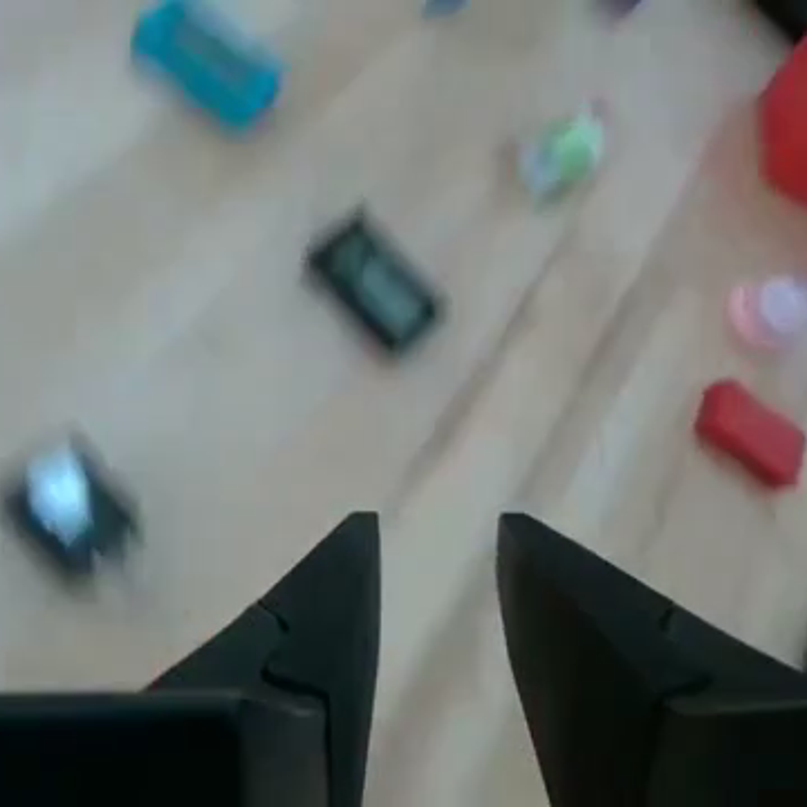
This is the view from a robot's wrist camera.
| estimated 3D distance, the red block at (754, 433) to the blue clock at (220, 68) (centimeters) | 32.3 |
